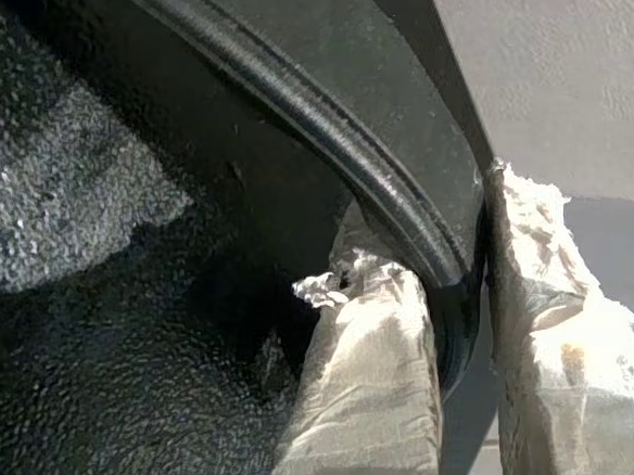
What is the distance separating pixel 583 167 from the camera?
1.222ft

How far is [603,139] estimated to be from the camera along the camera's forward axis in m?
0.343

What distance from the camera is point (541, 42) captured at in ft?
0.986

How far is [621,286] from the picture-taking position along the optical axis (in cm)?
47.7

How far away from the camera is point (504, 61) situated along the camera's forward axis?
1.062ft
